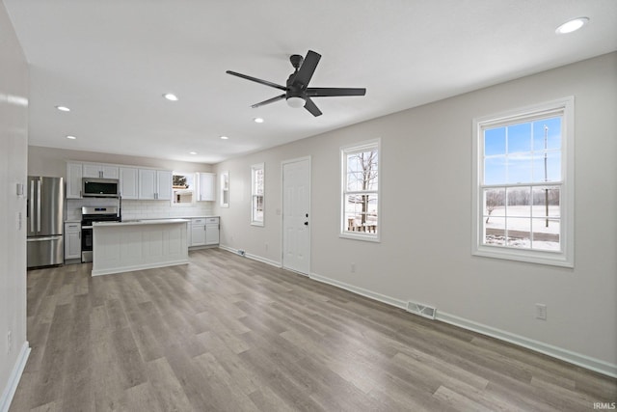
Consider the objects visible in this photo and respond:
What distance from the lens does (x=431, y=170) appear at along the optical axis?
3.25 metres

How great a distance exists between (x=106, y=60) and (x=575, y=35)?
12.5 feet

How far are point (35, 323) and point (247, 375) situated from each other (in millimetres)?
2628

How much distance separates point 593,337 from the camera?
2.23m

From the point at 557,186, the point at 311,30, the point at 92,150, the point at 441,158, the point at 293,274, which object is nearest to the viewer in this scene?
the point at 311,30

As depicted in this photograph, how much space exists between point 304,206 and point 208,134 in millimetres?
2212

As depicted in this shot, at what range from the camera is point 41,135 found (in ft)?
16.3

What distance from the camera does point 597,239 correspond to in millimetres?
2227

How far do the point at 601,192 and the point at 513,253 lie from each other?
2.77ft

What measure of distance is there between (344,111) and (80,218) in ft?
21.9

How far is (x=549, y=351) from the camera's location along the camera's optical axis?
2.42 metres

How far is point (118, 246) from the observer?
5.07 m

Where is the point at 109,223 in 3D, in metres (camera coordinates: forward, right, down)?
(4.93, -3.73, 0.32)

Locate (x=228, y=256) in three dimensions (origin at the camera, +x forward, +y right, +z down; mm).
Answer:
(6691, -2019, 1272)

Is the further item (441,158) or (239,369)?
(441,158)

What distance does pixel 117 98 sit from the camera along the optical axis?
3199mm

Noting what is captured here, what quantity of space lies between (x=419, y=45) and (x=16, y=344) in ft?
12.9

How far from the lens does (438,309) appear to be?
3.17 meters

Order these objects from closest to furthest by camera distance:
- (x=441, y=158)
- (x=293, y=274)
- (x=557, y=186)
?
(x=557, y=186), (x=441, y=158), (x=293, y=274)

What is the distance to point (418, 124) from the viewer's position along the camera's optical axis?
3.38 m

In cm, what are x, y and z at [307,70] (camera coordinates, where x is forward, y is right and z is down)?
(202, -1, -103)

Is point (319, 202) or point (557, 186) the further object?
point (319, 202)

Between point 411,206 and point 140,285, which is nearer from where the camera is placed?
point 411,206
